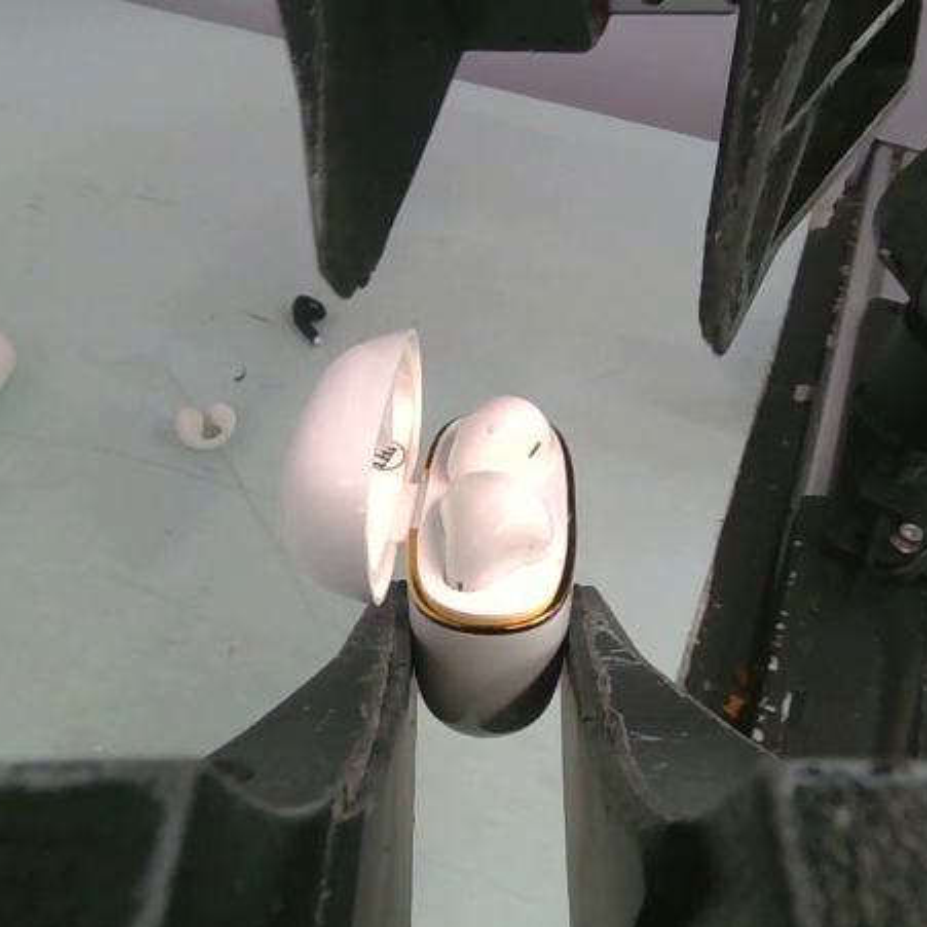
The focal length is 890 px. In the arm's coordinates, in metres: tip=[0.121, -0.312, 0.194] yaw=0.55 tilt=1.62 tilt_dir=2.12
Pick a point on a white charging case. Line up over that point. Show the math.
White charging case: at (360, 494)
Going straight down, the gripper lands at: (501, 600)
Gap right in the image ≈ -0.018 m
Gap up in the image ≈ -0.015 m (measured parallel to the ground, though from here the point appears above the landing spot)
Image right, in the arm's axes = (cos(yaw), sin(yaw)) = (cos(0.55), sin(0.55)) = (0.853, 0.523)
Image up, in the arm's axes = (-sin(yaw), cos(yaw)) = (-0.523, 0.853)
Move = gap right × image right + gap up × image up = -0.018 × (0.853, 0.523) + (-0.015) × (-0.523, 0.853) = (-0.008, -0.022) m
Goal = tip + move = (0.121, -0.312) + (-0.008, -0.022) = (0.113, -0.334) m
Length of the move = √((-0.008)² + (-0.022)²) = 0.023 m
Lined up before the move (within 0.02 m)? 0.023 ≥ 0.02, so no
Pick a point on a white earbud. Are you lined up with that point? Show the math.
White earbud: at (494, 512)
Going straight down, the gripper lands at: (501, 600)
Gap right in the image ≈ -0.003 m
Gap up in the image ≈ -0.012 m (measured parallel to the ground, though from here the point appears above the landing spot)
Image right, in the arm's axes = (cos(yaw), sin(yaw)) = (cos(0.55), sin(0.55)) = (0.853, 0.523)
Image up, in the arm's axes = (-sin(yaw), cos(yaw)) = (-0.523, 0.853)
Move = gap right × image right + gap up × image up = -0.003 × (0.853, 0.523) + (-0.012) × (-0.523, 0.853) = (0.004, -0.012) m
Goal = tip + move = (0.121, -0.312) + (0.004, -0.012) = (0.125, -0.324) m
Length of the move = √(0.004² + (-0.012)²) = 0.013 m
Lined up (within 0.02 m)? 0.013 < 0.02, so yes
